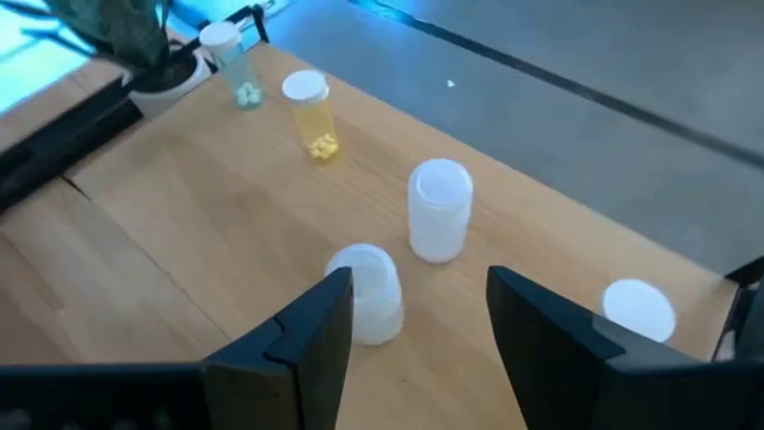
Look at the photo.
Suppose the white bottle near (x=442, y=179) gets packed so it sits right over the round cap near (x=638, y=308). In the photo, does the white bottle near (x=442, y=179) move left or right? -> right
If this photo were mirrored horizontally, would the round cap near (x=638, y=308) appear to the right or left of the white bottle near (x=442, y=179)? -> left
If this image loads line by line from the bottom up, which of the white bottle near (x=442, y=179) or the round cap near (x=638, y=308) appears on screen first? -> the round cap
